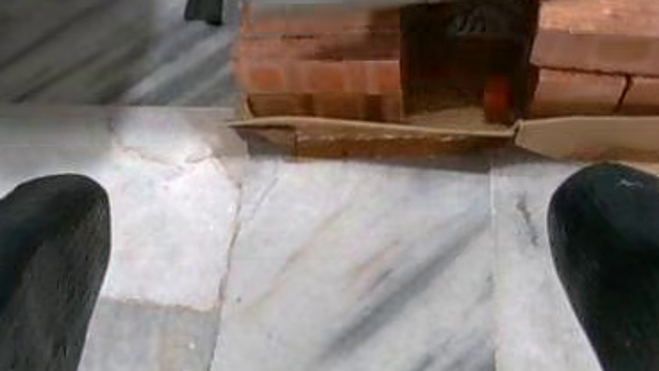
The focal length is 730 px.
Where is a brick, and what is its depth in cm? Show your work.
Location: (565, 93)
Edge pixels: (533, 93), (622, 93)
Span in the image = 622 - 533 = 89 px
Real span ≈ 9.1 cm
Distance = focal length × real span / span in the image = 730 × 9.1 / 89 = 74.6 cm
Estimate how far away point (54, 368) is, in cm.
8.1
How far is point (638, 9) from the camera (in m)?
0.720
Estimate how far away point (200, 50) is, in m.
1.033
